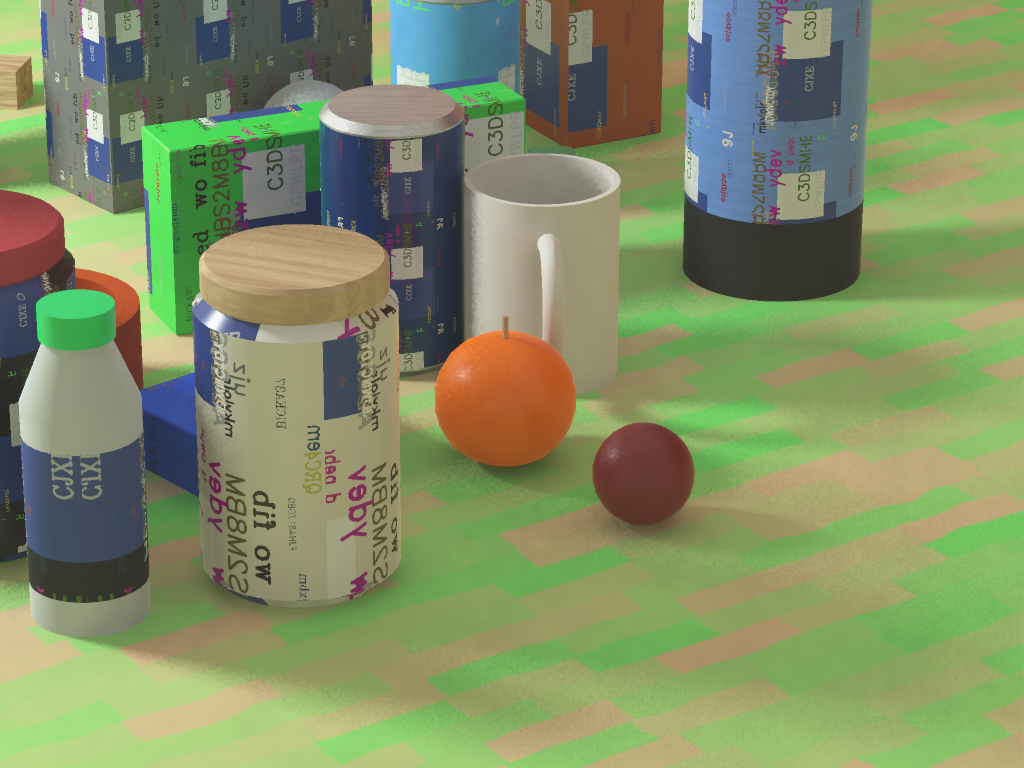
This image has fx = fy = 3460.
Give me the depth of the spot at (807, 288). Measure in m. 1.7
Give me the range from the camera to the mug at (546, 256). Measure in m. 1.5
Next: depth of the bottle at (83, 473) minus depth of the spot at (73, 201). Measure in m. -0.5
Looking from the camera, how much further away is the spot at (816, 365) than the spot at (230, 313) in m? 0.3
